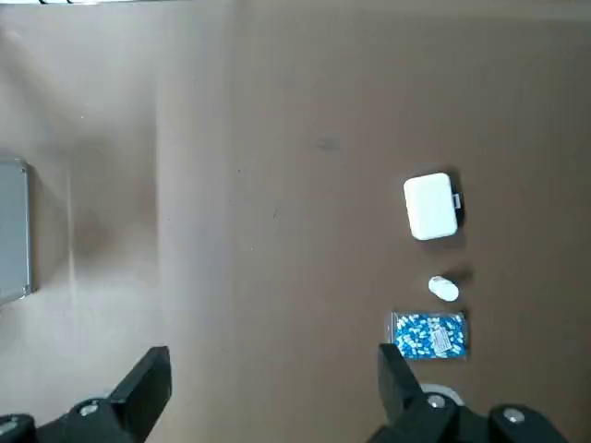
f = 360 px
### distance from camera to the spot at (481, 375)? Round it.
The camera is 26 in from the spot at (481, 375).

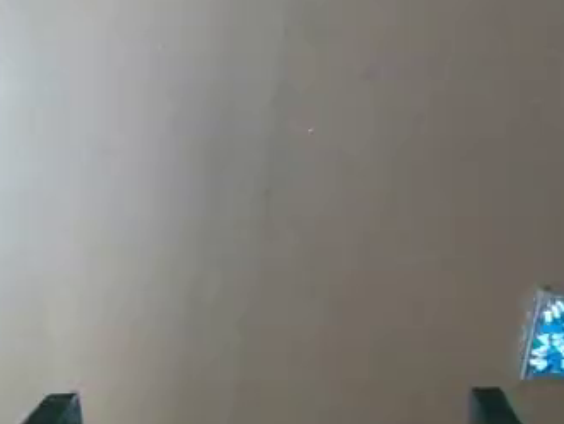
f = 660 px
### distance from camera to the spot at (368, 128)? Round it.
The camera is 25 in from the spot at (368, 128).

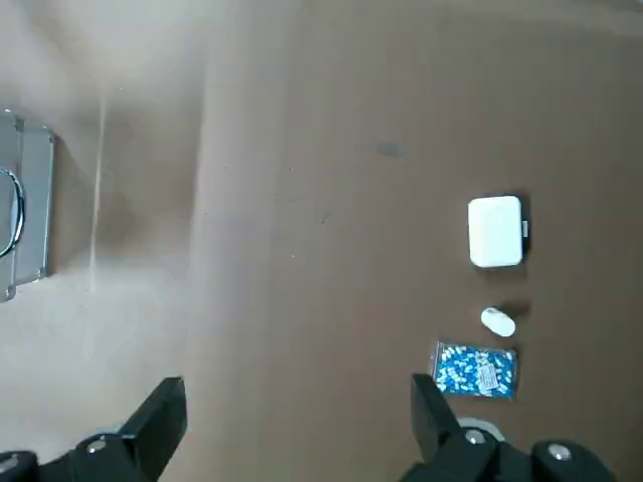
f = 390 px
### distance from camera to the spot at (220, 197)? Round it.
The camera is 25 in from the spot at (220, 197).

